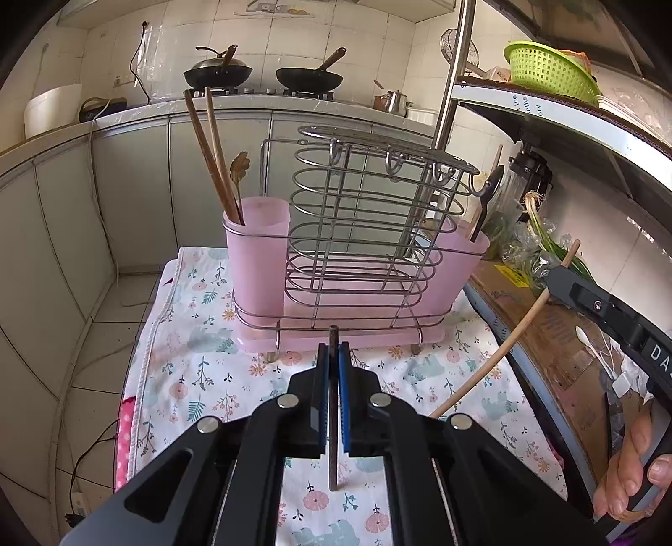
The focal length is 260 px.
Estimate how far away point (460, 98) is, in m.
0.423
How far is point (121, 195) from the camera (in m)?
0.756
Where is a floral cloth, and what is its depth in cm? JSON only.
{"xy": [192, 370], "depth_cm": 25.6}
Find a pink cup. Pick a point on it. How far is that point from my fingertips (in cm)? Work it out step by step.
Where the fingertips would meet: at (333, 353), depth: about 13.1 cm
Pink cup: at (257, 260), depth: about 21.6 cm
Forward = object depth - fingertip depth = 21.6 - 13.1 = 8.5 cm
Right of the fingertips: about -6.6 cm
Down from the fingertips: about -5.7 cm
Straight-line distance = sqrt(forward^2 + right^2 + down^2) = sqrt(8.5^2 + (-6.6)^2 + (-5.7)^2) = 12.2 cm
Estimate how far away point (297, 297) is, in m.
0.319
